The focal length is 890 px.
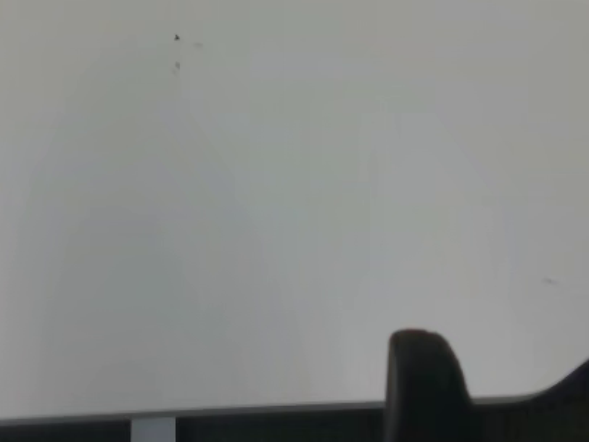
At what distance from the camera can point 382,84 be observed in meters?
0.550

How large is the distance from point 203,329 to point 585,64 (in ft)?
0.940

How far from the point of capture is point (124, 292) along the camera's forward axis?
1.617 ft

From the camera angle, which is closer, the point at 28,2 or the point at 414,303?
the point at 414,303

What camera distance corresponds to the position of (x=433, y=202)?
1.700ft

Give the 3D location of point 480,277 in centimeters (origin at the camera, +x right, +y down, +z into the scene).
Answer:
(10.3, 3.1, 50.0)

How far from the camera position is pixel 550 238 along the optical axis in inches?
20.09

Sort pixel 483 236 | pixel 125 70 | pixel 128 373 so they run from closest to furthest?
pixel 128 373 → pixel 483 236 → pixel 125 70

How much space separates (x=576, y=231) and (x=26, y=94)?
0.337 m

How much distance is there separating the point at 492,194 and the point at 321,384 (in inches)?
5.93

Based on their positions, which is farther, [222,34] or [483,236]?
[222,34]

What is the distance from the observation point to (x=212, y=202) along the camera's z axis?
51.6 cm

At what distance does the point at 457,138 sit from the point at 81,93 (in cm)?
23.1

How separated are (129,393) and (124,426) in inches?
37.37

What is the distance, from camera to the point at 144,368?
0.476m

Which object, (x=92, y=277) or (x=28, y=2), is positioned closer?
(x=92, y=277)

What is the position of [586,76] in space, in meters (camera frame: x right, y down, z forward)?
(0.179, -0.089, 0.554)

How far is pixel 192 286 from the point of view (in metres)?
0.495

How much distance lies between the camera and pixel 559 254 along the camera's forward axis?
0.506 m

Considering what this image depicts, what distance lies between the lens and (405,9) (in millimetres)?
573

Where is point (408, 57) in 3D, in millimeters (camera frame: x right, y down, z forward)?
(71, -103, 558)

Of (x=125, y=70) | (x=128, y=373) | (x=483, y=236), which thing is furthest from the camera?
(x=125, y=70)

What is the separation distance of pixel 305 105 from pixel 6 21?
0.663 ft
